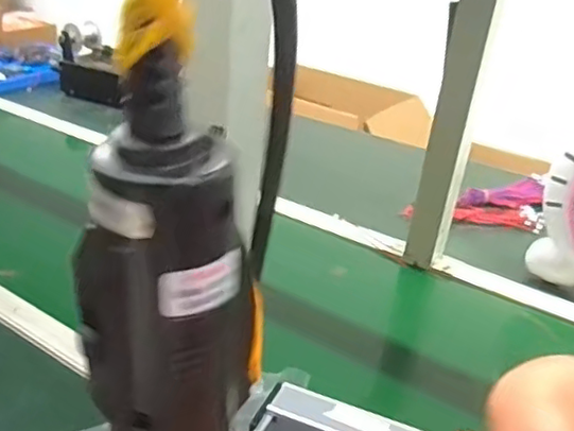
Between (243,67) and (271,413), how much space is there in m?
0.216

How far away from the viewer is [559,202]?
839 millimetres

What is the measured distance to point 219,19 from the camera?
1.284 ft

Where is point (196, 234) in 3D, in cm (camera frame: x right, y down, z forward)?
(-1.9, 0.4, 13.4)

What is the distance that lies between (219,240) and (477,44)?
68.5 centimetres

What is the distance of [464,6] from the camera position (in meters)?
0.758

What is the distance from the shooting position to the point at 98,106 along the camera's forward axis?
144.5 cm

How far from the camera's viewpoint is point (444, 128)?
2.657 feet

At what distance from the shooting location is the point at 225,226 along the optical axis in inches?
5.44

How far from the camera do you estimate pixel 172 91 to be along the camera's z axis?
12.9 centimetres

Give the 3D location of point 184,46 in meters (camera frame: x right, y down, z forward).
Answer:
(-0.020, -0.032, 0.128)

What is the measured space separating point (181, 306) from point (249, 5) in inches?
11.63

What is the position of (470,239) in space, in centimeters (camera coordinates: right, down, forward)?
(25.3, 3.9, 96.2)

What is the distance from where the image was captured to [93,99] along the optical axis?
1.445 m

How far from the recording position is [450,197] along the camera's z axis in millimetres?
854
